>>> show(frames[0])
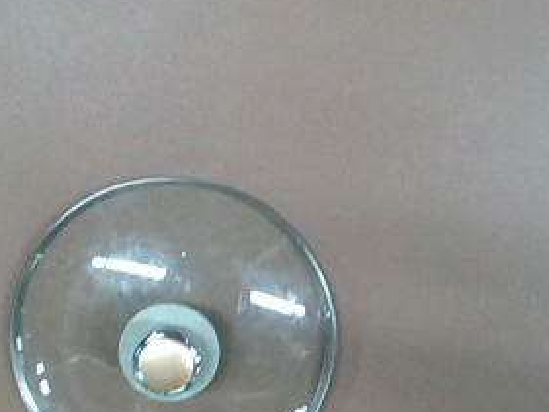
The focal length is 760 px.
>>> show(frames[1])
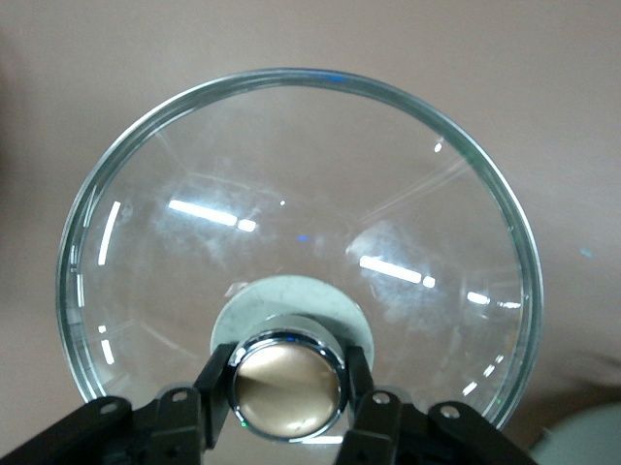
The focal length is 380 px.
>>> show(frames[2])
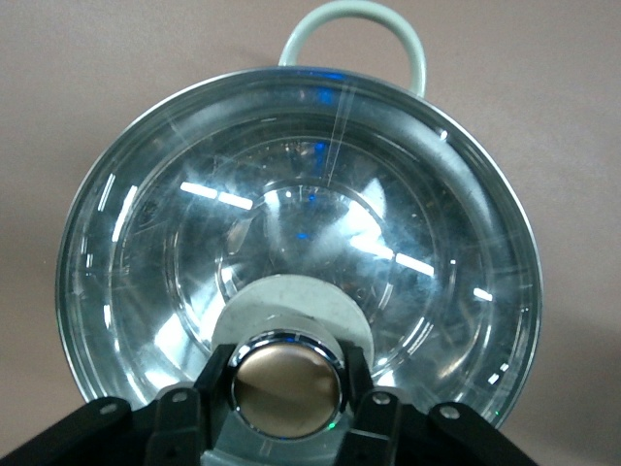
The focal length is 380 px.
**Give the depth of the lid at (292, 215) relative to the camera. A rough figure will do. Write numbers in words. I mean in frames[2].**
Nine inches.

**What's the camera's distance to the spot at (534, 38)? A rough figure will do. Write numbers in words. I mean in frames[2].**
Eleven inches.

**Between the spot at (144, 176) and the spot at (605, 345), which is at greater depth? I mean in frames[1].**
The spot at (605, 345).

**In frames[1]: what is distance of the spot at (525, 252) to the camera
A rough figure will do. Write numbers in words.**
Seven inches.

